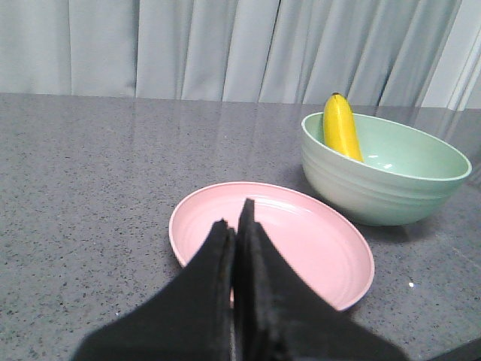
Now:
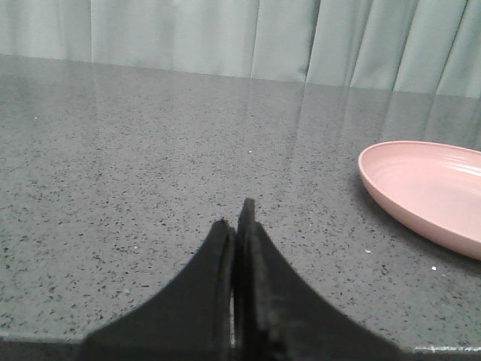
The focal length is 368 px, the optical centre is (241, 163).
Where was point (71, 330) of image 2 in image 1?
out of view
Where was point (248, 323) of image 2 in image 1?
on the gripper
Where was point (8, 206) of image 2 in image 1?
out of view
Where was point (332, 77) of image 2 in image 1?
[162, 91]
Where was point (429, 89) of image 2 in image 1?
[253, 98]
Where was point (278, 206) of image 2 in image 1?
[83, 296]
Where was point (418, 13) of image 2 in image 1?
[235, 29]
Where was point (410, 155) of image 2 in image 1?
[223, 196]
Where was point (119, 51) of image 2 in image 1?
out of view
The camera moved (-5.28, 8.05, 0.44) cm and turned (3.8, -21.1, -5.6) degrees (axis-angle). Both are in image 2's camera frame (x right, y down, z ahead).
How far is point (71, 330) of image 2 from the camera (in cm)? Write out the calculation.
Same point in image 1: out of view, so can't triangulate
Depth by eye ≈ 18.0 cm
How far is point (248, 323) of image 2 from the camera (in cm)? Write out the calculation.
Same point in image 1: it moves with the camera, so can't triangulate
Depth by eye ≈ 8.1 cm
